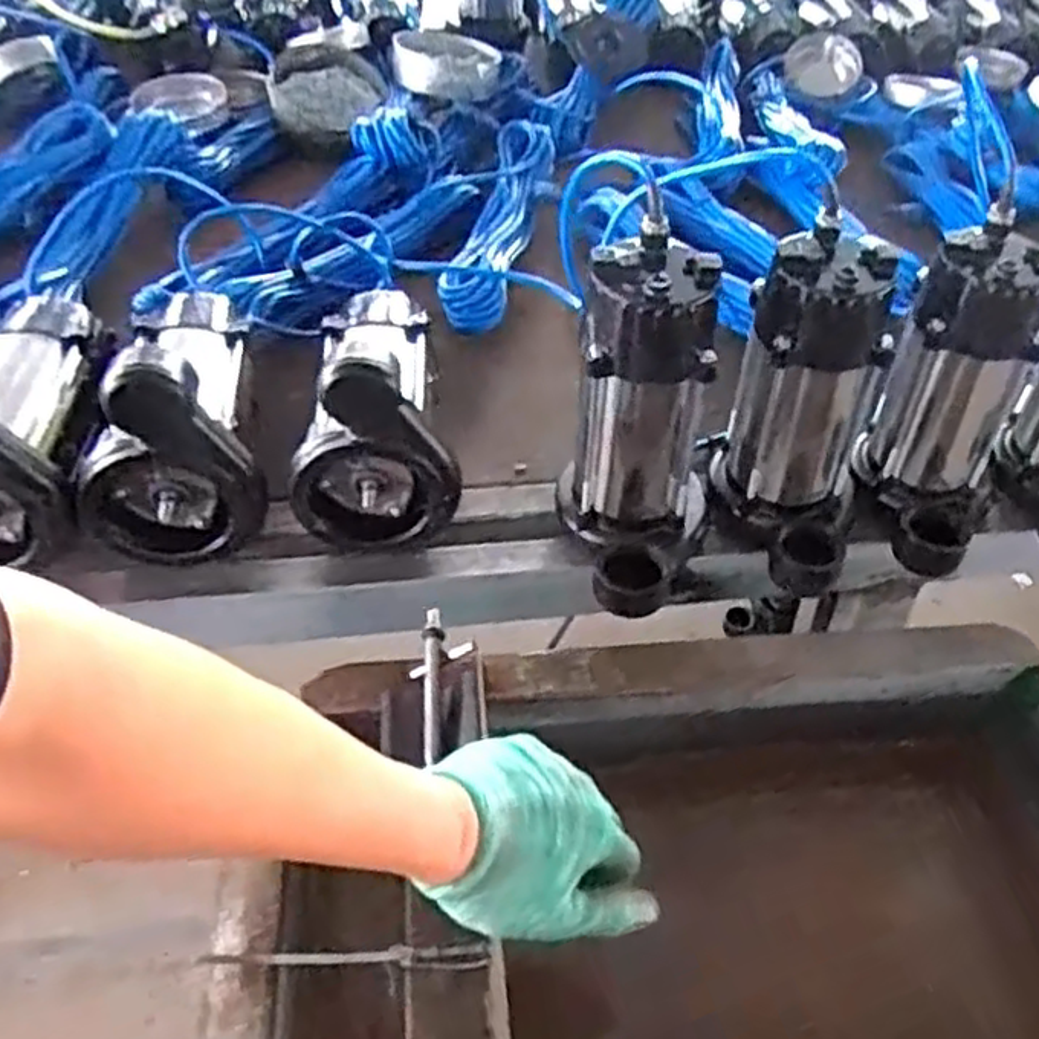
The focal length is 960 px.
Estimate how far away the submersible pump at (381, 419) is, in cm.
77.0
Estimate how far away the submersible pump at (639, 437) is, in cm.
69.3
